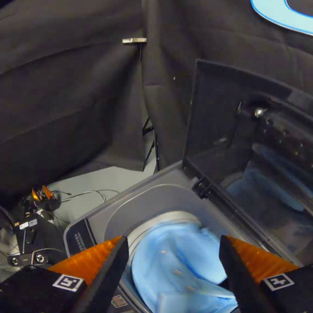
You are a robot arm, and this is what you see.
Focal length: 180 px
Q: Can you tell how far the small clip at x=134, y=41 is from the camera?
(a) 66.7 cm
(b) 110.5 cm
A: a
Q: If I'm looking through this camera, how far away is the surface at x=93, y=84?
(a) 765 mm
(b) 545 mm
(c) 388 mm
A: a
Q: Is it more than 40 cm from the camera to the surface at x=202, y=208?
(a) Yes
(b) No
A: b
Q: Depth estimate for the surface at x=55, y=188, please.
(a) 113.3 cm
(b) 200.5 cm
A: a
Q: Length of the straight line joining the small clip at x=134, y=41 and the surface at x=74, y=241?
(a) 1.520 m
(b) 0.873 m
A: b
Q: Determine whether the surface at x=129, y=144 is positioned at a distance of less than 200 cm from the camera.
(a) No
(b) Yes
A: b
